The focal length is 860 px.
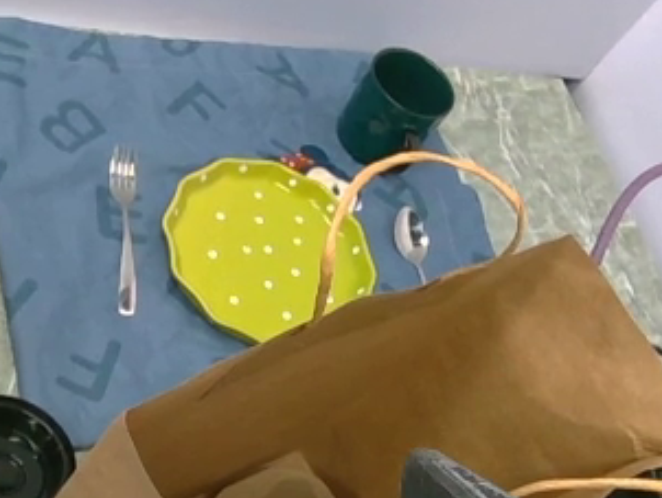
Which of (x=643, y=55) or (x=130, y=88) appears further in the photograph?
(x=643, y=55)

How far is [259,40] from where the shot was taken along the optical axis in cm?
93.6

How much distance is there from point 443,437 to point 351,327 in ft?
0.461

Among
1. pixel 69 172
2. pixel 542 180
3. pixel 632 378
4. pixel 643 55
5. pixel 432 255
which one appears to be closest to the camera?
pixel 632 378

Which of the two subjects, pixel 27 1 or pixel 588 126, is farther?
pixel 588 126

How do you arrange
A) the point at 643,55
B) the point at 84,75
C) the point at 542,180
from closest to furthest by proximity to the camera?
the point at 84,75 → the point at 542,180 → the point at 643,55

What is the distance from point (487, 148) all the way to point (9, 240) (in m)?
0.555

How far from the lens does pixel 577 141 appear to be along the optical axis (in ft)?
3.568

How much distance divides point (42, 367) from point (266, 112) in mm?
373

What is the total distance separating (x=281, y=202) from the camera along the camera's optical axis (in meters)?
0.804

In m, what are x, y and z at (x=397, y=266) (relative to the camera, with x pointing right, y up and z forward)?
(0.060, -0.018, 0.831)

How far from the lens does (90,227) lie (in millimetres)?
700

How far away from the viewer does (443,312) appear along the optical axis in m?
0.454

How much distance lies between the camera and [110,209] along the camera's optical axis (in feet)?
2.361

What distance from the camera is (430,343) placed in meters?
0.478

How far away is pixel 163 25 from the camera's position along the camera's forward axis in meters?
0.875

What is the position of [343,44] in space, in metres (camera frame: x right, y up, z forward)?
(0.009, 0.220, 0.984)

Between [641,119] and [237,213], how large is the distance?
1.844ft

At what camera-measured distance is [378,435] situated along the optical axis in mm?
534

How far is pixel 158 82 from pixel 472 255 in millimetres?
350

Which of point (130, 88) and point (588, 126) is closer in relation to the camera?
point (130, 88)

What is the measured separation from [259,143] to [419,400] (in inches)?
15.80

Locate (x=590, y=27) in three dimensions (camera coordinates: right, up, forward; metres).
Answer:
(0.294, 0.252, 1.093)
